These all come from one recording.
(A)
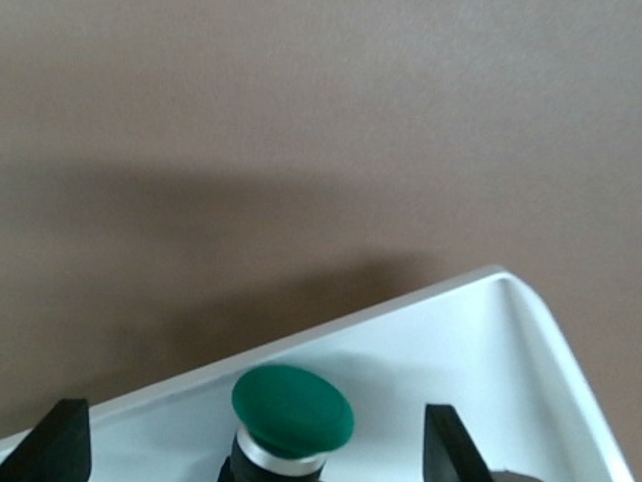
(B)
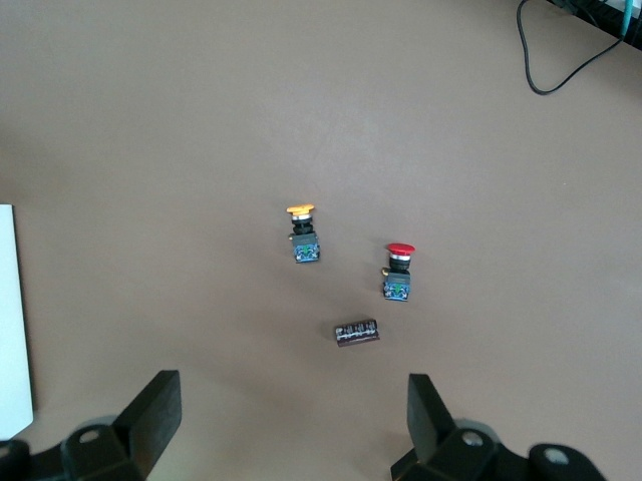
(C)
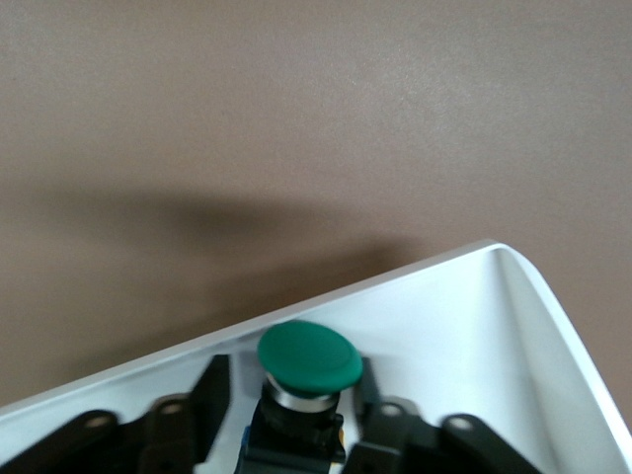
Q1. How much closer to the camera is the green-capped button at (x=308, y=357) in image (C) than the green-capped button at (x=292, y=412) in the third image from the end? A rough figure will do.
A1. 43 mm

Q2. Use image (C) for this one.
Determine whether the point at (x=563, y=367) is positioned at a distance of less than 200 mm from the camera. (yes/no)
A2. Yes

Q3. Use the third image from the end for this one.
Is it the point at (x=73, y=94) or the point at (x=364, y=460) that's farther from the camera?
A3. The point at (x=73, y=94)

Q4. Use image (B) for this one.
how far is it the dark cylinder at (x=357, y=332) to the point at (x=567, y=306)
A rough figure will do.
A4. 310 mm

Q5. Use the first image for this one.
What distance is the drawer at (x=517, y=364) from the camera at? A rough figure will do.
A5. 198 mm

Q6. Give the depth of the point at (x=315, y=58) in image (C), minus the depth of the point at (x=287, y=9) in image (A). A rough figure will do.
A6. -34 mm

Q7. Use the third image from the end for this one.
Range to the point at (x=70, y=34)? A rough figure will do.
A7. 249 mm

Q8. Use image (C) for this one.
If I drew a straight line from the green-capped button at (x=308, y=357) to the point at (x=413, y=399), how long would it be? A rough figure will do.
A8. 62 mm

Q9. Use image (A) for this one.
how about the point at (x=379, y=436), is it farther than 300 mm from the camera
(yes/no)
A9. No

